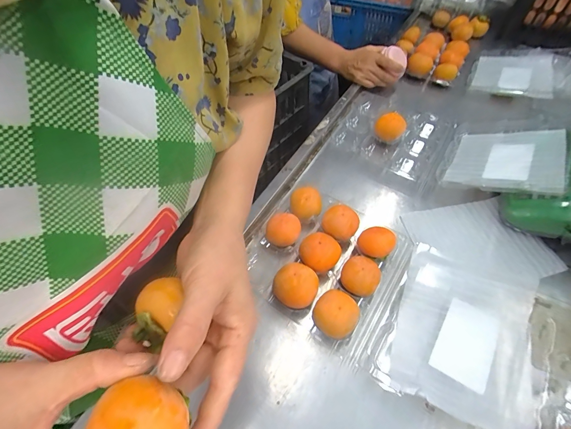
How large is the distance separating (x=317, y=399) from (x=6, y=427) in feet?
0.962

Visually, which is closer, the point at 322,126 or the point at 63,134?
the point at 63,134

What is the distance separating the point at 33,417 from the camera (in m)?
0.148

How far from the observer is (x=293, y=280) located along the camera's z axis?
379 mm

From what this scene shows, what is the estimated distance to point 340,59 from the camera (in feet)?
2.356

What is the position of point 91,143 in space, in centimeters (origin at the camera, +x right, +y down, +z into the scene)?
(-10.4, -3.8, 15.9)

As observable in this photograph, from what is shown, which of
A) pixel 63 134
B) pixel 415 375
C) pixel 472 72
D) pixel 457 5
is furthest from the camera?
pixel 457 5

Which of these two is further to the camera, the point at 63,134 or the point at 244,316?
the point at 244,316

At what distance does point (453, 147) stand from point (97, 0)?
645mm

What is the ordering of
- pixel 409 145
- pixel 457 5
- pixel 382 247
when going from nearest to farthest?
pixel 382 247
pixel 409 145
pixel 457 5

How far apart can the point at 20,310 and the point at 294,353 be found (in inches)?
11.48

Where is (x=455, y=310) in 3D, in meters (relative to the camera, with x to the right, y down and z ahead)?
(0.228, 0.129, 0.394)

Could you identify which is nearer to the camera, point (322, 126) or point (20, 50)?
point (20, 50)

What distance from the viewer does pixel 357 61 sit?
71.0 centimetres

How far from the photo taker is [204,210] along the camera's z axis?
237 mm

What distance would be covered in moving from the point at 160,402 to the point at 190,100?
0.181 metres

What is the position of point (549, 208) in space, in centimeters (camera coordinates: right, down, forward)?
(41.7, -0.9, 46.5)

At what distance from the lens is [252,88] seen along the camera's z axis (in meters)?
0.305

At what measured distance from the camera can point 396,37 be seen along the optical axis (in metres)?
0.951

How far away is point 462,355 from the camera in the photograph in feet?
1.193

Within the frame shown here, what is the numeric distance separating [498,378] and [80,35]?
49.7cm

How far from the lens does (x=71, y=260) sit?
0.581 feet

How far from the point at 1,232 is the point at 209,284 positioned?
0.109 m
